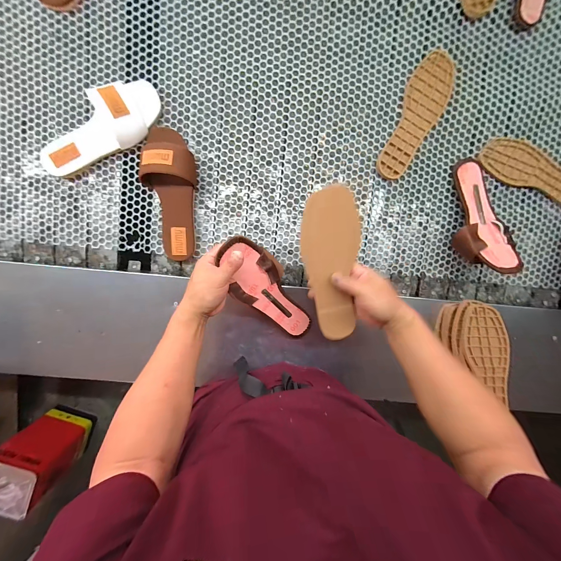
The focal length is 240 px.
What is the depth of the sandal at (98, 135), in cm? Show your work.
Opposite edges: (40, 153), (159, 98)
Real span ≈ 24.8 cm
Apparent span = √((159 − 40)² + (153 − 98)²) = 131 px
Distance = focal length × real span / apparent span = 240 × 24.8 / 131 = 45.4 cm
